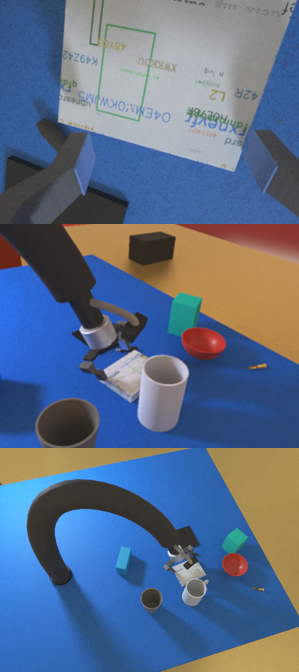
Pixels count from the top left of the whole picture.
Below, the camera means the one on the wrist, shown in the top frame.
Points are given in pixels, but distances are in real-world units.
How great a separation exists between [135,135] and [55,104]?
72 millimetres

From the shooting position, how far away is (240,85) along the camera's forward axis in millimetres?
99

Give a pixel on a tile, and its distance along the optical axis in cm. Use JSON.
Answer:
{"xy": [81, 210], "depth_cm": 16.0}

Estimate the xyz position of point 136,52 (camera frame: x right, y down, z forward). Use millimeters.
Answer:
(-7, -32, 107)

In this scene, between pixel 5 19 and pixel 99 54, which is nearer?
pixel 99 54

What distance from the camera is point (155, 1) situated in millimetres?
99

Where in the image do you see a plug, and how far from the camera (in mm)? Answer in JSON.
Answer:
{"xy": [51, 133], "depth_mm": 143}

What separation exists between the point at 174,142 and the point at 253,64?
57mm

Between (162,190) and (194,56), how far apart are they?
98mm

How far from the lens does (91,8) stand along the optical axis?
107 mm

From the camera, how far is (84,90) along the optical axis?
0.390 ft

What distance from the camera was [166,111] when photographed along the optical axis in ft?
0.363

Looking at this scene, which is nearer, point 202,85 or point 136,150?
point 202,85

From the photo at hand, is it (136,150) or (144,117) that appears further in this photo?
(136,150)

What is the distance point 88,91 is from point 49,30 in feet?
0.186

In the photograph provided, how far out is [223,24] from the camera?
0.095m

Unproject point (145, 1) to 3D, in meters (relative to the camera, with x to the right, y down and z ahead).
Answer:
(-0.002, -0.055, 0.100)

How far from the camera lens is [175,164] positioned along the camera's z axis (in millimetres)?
139

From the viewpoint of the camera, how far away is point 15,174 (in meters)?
0.167

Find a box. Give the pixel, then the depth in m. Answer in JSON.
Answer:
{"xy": [171, 69], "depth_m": 0.105}
